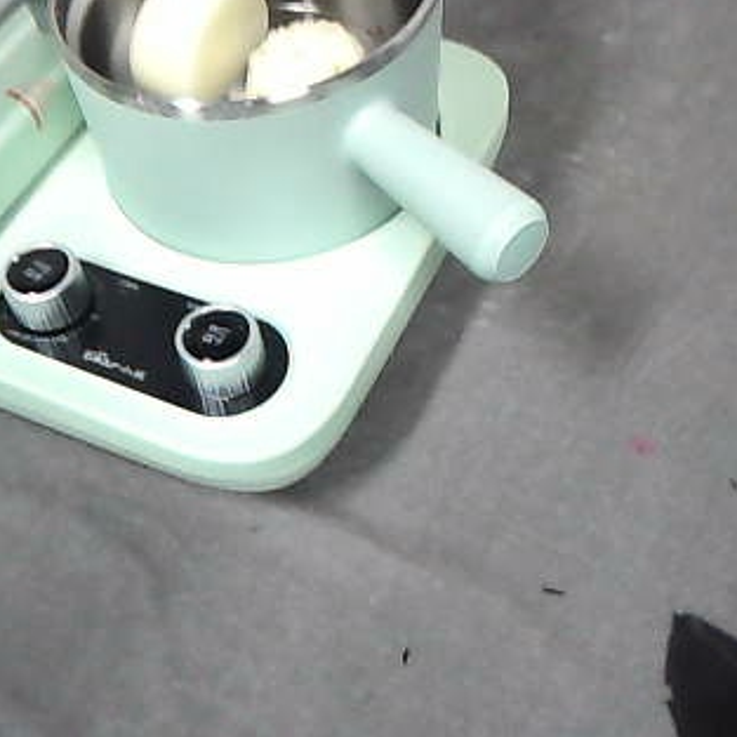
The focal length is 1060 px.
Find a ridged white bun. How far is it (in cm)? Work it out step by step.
Location: (300, 62)
Edges: (248, 84), (347, 30)
Apparent size = √((347 - 248)² + (84 - 30)²) = 113 px
True size ≈ 4.6 cm
Depth = focal length · true size / apparent size = 1060 · 4.6 / 113 = 43.2 cm
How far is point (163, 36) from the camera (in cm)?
43.8
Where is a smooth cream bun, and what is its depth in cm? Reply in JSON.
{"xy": [196, 31], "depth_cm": 43.6}
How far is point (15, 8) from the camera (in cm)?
46.0
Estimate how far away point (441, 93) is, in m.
0.491
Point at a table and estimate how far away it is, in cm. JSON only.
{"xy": [632, 545], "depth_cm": 41.3}
